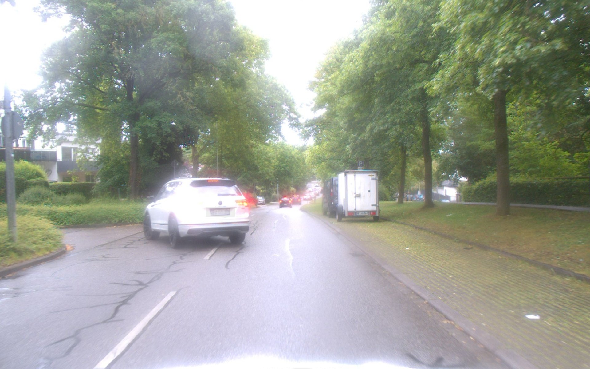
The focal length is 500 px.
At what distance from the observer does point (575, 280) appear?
7416mm

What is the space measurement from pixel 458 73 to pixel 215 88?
20.1 m

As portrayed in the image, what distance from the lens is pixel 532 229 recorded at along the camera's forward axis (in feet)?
38.9

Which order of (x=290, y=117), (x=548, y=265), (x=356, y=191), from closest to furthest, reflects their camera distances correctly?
(x=548, y=265) → (x=356, y=191) → (x=290, y=117)

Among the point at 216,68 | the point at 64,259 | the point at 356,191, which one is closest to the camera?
the point at 64,259

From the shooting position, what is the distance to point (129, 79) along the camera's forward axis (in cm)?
2631

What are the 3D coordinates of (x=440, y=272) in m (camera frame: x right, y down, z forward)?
(2.40, 1.48, 8.47)

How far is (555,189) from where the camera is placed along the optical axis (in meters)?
19.7

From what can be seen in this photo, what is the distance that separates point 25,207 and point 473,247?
1982cm

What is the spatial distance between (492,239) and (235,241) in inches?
236

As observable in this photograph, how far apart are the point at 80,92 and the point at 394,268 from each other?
71.4 ft

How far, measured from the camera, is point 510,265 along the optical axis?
28.9 ft

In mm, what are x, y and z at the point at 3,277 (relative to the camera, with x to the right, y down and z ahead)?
(-5283, 1627, 8856)

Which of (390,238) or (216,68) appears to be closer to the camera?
(390,238)

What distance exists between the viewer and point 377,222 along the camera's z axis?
65.0 feet

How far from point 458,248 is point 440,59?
14.0ft

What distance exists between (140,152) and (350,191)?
44.4 ft

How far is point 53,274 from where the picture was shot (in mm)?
9049

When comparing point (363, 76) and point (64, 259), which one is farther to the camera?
point (363, 76)

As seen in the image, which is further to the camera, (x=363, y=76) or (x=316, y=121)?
(x=316, y=121)

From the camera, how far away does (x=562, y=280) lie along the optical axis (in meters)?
7.50

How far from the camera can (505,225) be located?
13.1 metres

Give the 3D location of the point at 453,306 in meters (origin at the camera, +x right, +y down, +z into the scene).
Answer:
(1.91, 1.48, 6.17)
